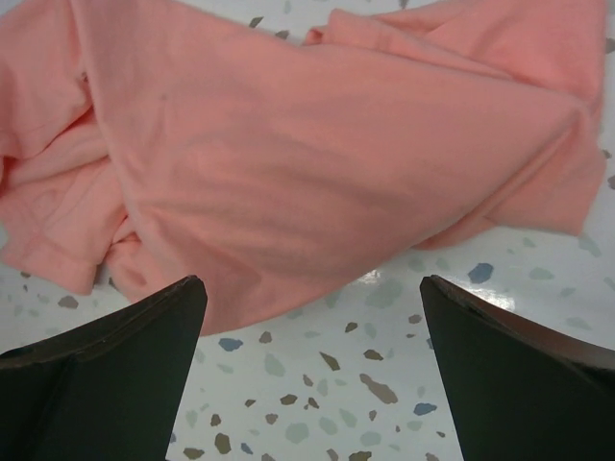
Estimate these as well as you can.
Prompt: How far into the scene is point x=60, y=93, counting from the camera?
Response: 28.6 cm

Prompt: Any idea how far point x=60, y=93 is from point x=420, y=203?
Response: 28.1 cm

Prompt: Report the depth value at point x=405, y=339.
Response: 25.6 cm

